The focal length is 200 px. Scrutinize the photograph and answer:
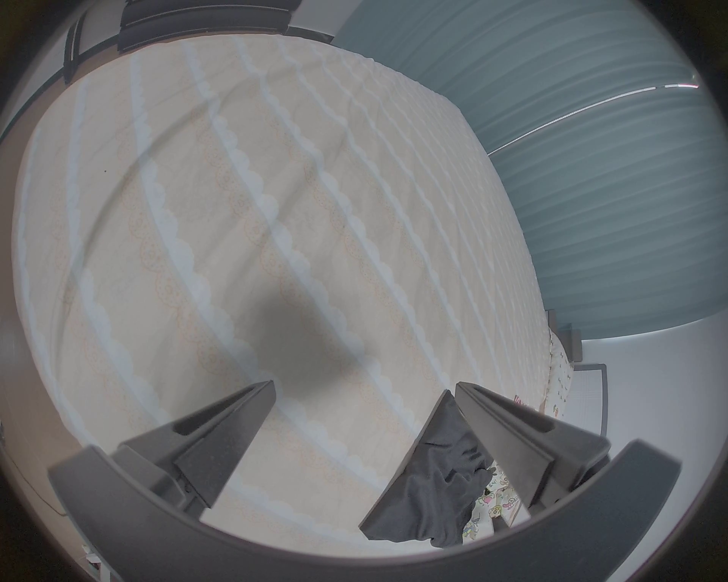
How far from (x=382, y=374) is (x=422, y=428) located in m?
0.107

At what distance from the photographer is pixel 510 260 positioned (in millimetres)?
559

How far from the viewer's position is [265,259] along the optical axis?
14.3cm

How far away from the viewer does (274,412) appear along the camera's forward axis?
0.415 ft

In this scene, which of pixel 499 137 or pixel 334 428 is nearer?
pixel 334 428

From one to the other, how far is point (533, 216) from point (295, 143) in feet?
5.059

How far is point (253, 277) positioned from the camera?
5.35 inches

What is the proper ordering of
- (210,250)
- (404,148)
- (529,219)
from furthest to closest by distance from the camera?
(529,219) > (404,148) > (210,250)

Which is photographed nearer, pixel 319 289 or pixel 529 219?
pixel 319 289

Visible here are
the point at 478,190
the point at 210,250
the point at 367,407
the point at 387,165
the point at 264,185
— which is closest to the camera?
the point at 210,250

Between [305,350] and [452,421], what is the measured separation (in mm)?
228

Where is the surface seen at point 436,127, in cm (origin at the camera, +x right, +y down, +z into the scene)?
(20.3, -45.3, 42.4)

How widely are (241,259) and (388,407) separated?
0.193 meters

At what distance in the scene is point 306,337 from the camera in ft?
0.500

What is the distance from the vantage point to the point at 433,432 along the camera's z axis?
206mm

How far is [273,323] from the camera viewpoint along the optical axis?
139 millimetres

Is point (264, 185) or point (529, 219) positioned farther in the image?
point (529, 219)

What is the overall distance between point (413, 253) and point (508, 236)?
0.611 meters

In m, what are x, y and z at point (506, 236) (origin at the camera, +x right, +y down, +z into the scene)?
(0.512, -0.195, 0.588)

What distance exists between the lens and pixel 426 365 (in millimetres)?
229

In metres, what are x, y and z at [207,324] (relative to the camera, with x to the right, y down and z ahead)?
(-0.105, 0.023, 0.112)

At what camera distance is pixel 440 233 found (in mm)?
293

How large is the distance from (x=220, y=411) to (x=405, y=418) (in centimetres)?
20.2
